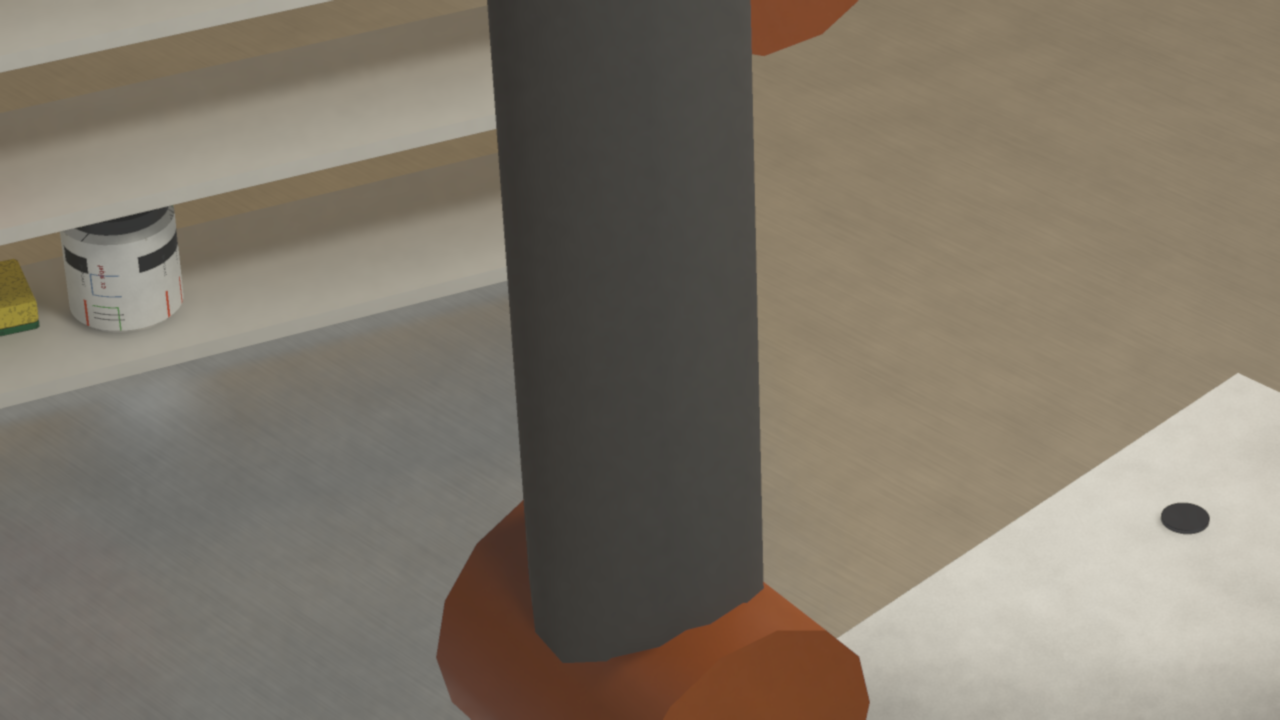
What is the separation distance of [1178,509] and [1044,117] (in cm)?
164.3

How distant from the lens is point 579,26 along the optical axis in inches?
29.42

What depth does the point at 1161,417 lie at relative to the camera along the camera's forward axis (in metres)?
2.473

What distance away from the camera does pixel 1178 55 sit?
2953 millimetres

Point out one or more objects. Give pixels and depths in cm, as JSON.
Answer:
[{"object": "coin", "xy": [1185, 518], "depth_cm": 124.2}]

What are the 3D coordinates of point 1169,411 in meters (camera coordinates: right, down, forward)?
(0.398, 0.039, 2.479)

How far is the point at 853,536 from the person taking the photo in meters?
2.353

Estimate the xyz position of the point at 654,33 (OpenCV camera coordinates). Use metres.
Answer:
(0.003, -0.074, 0.749)

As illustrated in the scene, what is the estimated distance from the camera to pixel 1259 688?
1.160m

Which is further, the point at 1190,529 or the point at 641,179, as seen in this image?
the point at 1190,529

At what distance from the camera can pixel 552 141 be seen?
769 millimetres

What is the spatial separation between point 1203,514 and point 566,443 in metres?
0.486

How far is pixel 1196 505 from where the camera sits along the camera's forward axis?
1.249 metres

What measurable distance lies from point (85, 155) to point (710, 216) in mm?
1797

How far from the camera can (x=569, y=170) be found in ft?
2.528

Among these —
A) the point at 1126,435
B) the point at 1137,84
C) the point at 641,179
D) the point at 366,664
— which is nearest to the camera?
the point at 641,179

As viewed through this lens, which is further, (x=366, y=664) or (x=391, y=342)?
(x=391, y=342)

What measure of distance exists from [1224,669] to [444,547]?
1230 mm
